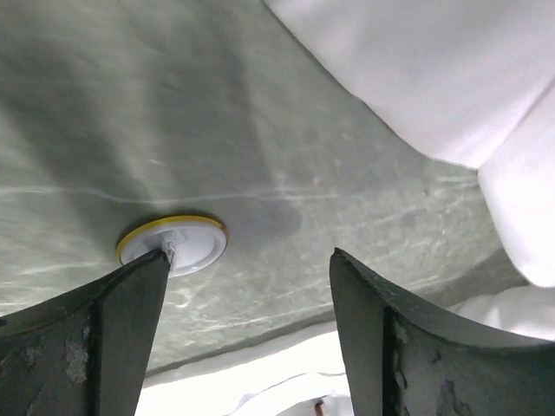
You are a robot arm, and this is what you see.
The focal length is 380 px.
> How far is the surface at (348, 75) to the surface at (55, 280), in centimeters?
13.0 centimeters
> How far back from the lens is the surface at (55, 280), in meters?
0.141 meters
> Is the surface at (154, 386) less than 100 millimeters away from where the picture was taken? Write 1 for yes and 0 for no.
0
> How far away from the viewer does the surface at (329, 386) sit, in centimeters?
53.2 centimeters
